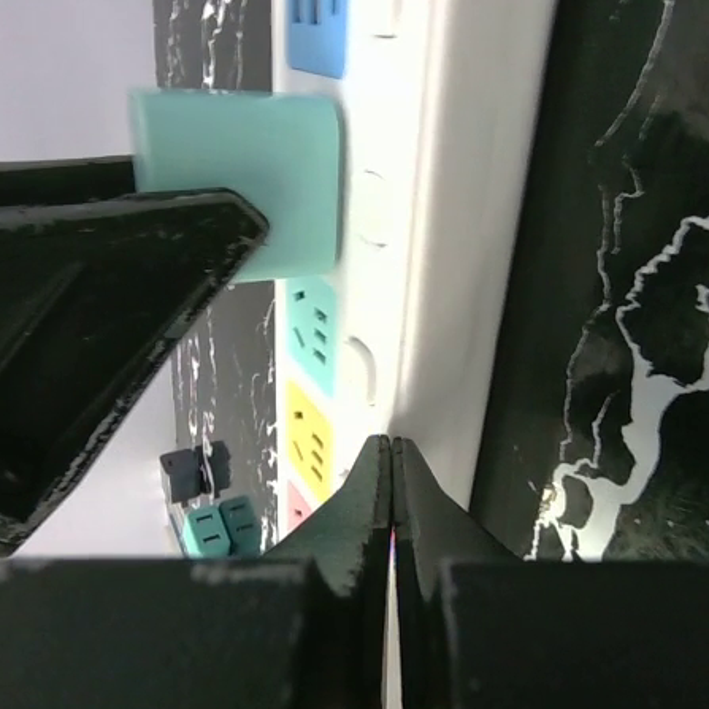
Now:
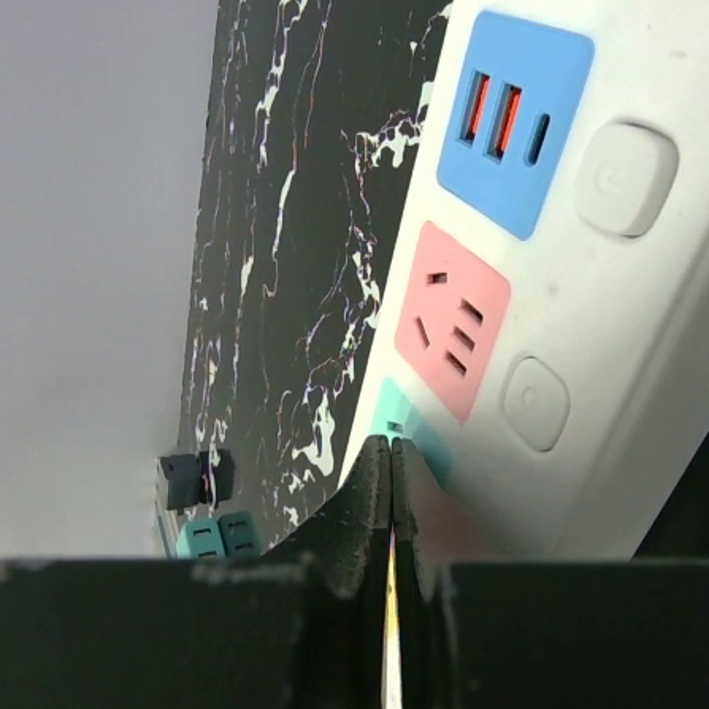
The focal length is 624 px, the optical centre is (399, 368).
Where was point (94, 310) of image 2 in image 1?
hidden
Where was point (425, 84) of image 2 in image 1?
hidden
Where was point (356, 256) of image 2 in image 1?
hidden
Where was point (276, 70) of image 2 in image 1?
[207, 80]
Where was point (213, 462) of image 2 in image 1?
[207, 453]
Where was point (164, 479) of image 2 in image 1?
[165, 475]
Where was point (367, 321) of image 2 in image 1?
hidden
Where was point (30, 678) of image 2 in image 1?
on the gripper
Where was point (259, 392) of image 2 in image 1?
[234, 379]
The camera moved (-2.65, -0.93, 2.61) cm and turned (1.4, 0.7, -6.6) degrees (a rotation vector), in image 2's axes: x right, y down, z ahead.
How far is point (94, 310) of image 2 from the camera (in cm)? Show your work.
In image 1: hidden, so can't triangulate
Depth ~ 51.6 cm
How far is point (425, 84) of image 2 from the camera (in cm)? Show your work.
In image 1: hidden, so can't triangulate
Depth ~ 18.6 cm
